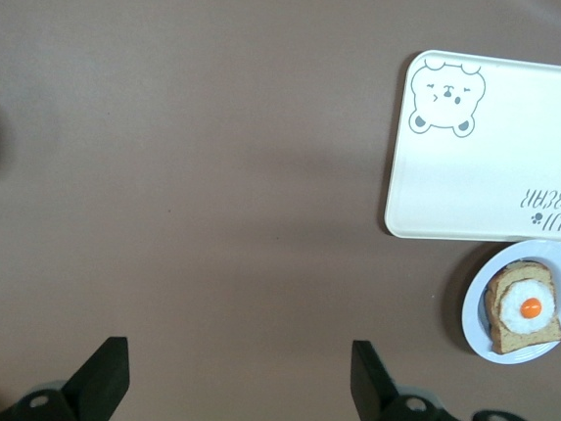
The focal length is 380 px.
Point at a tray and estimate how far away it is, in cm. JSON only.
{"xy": [484, 164], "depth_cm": 57.2}
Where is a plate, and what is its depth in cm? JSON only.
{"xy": [553, 255], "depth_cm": 59.4}
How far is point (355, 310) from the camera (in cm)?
60.1
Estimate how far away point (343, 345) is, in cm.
61.3
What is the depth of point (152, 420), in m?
0.59
